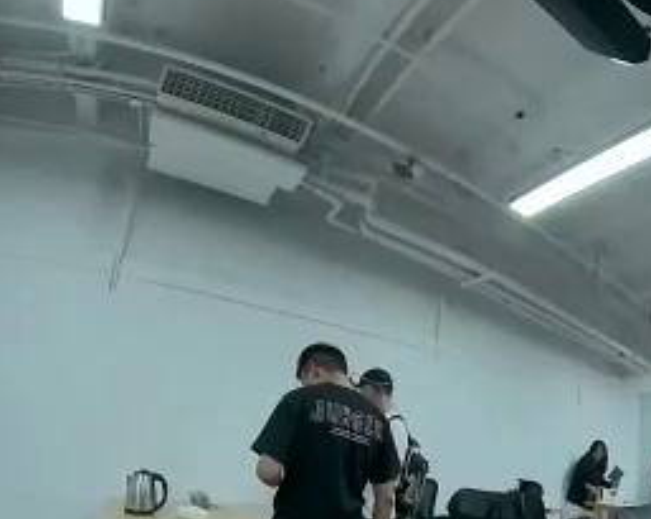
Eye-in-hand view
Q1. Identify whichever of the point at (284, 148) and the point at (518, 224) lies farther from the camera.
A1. The point at (518, 224).

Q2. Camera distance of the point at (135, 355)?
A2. 7.9 ft.

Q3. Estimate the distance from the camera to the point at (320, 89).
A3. 9.1 ft.

